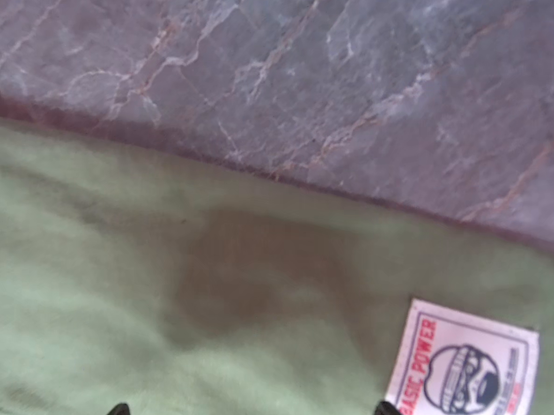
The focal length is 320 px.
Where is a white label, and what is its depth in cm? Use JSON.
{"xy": [461, 386], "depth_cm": 11.5}
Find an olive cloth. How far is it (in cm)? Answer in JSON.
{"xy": [40, 277], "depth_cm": 11.8}
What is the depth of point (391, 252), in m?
0.11
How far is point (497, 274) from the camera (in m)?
0.11
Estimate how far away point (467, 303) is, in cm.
11.3
